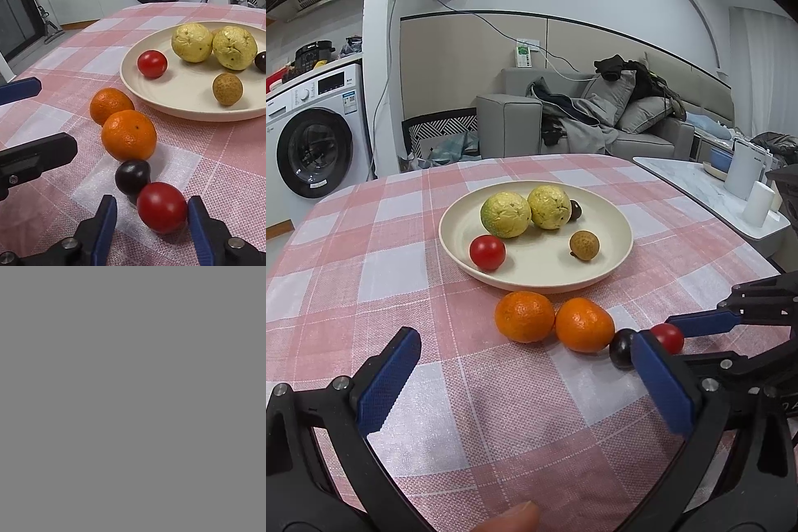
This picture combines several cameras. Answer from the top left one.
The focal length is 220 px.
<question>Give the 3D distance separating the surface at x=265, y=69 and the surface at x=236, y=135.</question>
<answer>Looks like 0.095 m.</answer>
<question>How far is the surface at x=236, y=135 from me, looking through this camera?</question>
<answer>It's 0.156 m away.</answer>
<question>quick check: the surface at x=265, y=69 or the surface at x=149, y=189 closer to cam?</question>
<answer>The surface at x=149, y=189 is nearer.</answer>
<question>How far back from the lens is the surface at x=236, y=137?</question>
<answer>It's 0.155 m away.</answer>
